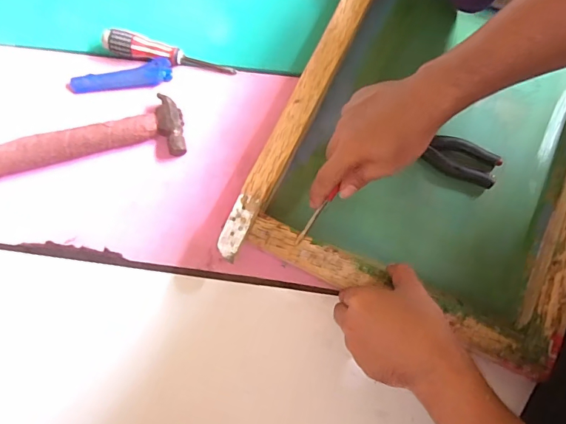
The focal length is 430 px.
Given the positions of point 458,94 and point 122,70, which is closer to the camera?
point 458,94

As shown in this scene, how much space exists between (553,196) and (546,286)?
0.400 ft

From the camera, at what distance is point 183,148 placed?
53.6 centimetres

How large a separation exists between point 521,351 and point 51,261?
0.532 m

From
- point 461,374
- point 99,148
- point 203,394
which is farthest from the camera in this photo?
point 99,148

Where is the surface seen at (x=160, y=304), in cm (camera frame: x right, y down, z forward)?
(-14.3, 10.9, 50.2)

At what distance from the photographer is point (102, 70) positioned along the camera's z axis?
568 mm

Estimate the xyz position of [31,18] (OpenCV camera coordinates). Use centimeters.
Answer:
(-34.5, -26.7, 58.9)

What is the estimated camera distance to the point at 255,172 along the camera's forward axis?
1.635ft

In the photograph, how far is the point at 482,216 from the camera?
51.6 centimetres

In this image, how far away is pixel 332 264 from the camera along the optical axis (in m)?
0.467

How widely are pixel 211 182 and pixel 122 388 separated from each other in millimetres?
260

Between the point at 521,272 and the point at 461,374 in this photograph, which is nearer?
the point at 461,374

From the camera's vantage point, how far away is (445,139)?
0.525m

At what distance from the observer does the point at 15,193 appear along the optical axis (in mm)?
531

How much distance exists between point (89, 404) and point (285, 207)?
0.315 metres

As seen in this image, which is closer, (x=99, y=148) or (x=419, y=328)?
(x=419, y=328)

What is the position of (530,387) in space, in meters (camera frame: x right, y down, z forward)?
(0.264, 0.187, 0.457)

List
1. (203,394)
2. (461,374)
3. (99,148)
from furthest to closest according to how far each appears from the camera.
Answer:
(99,148) > (203,394) > (461,374)

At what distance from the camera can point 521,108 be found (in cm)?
53.2

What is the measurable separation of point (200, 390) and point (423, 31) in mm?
534

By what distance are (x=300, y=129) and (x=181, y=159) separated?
6.18 inches

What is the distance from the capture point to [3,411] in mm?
476
